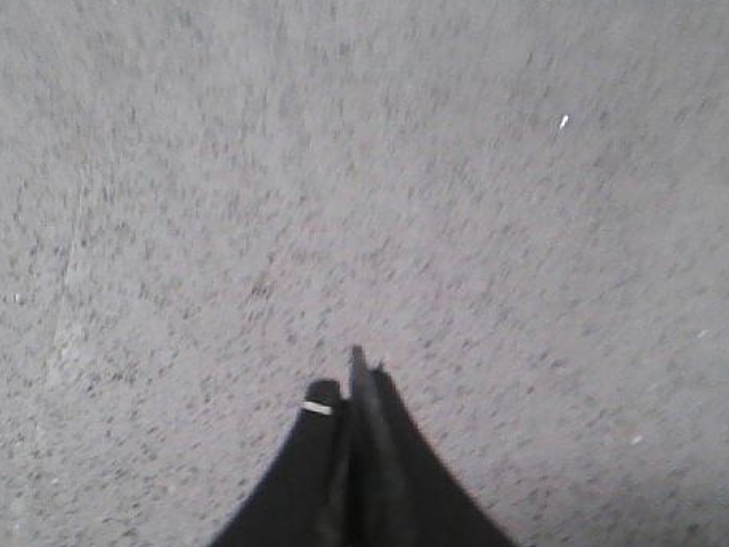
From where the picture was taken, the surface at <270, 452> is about 28.8 cm away.
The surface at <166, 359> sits 30.9 cm from the camera.
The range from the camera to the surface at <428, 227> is 32.9 cm.
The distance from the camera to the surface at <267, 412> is 29.5 cm.
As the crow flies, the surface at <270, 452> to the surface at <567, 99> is 20.3 cm.
